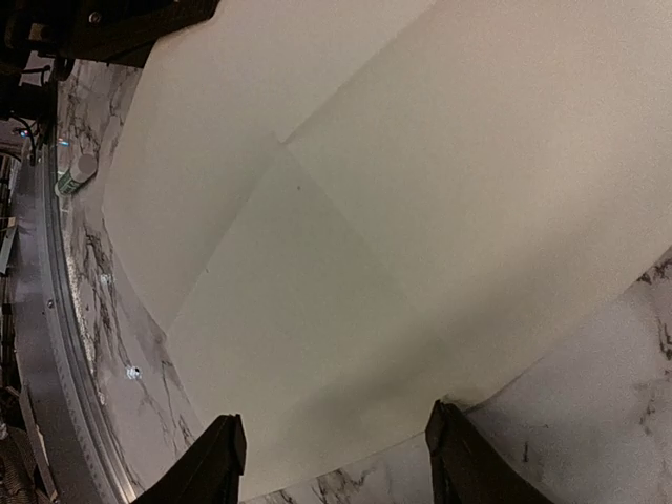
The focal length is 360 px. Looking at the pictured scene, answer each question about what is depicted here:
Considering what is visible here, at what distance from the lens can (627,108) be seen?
0.070m

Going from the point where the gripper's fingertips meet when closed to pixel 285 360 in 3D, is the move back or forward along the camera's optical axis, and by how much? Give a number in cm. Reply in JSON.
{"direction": "forward", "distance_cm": 3.7}

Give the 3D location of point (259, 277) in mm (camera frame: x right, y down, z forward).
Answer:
(-27, 11, 141)

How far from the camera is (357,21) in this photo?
12.0 cm

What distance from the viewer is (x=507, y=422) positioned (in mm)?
85

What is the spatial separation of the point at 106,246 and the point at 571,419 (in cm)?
28.2

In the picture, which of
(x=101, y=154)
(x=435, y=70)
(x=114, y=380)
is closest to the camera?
(x=435, y=70)

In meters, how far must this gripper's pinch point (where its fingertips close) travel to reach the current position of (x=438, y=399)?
0.033

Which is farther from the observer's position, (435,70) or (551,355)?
(435,70)

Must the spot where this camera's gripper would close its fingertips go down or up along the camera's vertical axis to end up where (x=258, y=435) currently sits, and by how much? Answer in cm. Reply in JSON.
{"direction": "down", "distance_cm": 2.5}

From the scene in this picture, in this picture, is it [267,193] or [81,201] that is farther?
[81,201]

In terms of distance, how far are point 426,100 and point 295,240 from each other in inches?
2.62

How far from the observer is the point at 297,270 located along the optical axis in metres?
0.130

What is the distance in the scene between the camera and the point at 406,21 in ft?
0.360

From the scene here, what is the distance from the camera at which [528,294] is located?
86 millimetres

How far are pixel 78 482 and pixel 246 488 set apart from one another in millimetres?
373

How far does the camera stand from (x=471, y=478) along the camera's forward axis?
6.4 cm

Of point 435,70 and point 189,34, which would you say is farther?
point 189,34

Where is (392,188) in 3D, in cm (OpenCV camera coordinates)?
(2.0, -1.9, 11.1)

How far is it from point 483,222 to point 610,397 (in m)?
0.061

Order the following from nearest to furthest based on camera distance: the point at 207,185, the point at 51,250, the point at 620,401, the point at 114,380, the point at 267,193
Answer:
1. the point at 620,401
2. the point at 267,193
3. the point at 207,185
4. the point at 114,380
5. the point at 51,250

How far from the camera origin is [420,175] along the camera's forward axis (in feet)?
0.347

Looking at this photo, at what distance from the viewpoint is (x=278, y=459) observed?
13.0 centimetres

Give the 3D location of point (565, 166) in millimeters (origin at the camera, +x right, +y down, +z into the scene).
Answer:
(64, -23, 82)

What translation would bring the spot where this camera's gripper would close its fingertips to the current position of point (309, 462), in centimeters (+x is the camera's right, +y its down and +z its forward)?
(-0.8, 2.8, 2.8)

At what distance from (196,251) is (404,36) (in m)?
0.129

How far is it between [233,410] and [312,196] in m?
0.097
